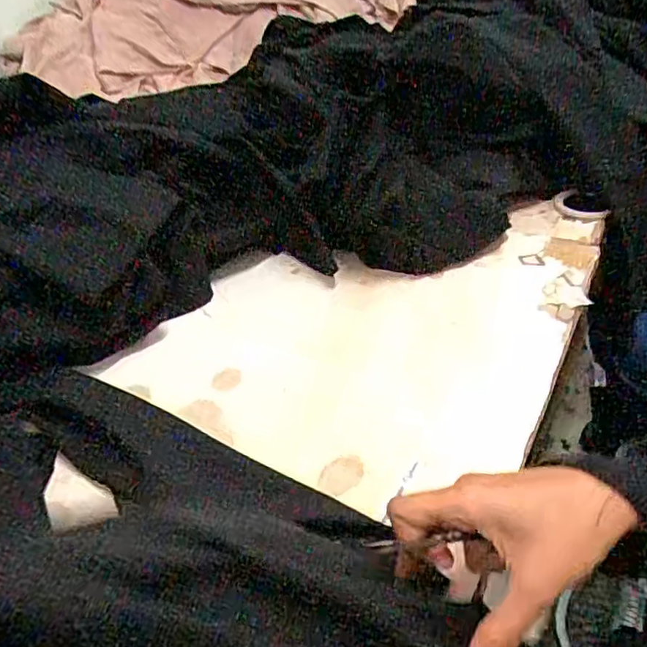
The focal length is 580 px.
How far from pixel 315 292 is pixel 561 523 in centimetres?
38.3

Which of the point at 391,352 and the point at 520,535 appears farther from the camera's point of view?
the point at 391,352

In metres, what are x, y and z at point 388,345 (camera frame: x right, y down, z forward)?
(0.070, 0.023, 0.609)

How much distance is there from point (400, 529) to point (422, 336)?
311 millimetres

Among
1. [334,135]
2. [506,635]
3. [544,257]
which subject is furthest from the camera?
[334,135]

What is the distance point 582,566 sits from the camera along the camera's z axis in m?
0.28

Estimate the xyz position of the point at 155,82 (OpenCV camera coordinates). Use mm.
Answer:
(-338, -491, 1183)

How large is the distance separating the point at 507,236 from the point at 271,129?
1.049ft

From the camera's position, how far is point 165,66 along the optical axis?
46.22 inches

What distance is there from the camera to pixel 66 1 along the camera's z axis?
1.15 meters

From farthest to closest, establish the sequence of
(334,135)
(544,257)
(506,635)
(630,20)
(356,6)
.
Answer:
(356,6) → (630,20) → (334,135) → (544,257) → (506,635)

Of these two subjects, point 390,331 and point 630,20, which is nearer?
point 390,331

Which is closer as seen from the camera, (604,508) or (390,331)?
(604,508)

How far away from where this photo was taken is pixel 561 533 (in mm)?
288

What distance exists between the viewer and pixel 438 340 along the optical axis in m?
0.61

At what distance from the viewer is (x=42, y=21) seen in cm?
116.8

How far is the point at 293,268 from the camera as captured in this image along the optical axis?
66.0 cm

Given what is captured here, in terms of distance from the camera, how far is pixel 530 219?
0.67 meters

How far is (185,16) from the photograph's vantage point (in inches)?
46.12

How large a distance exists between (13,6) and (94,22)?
0.501ft

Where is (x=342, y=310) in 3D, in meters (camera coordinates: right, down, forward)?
(0.022, -0.014, 0.614)

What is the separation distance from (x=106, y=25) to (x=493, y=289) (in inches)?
38.50

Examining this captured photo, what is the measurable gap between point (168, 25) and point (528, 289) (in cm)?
96.3
